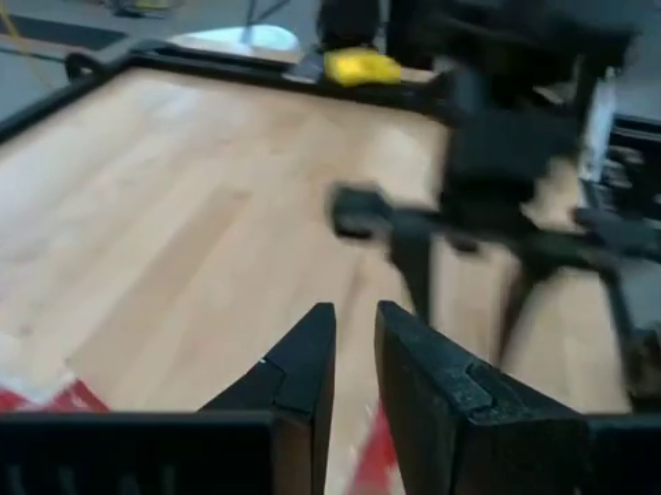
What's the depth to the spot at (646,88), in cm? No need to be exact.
305

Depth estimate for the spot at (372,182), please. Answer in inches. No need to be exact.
22

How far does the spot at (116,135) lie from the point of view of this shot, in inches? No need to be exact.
24

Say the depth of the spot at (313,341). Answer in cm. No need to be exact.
8

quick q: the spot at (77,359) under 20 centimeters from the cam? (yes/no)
No.

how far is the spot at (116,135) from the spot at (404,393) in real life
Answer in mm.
636

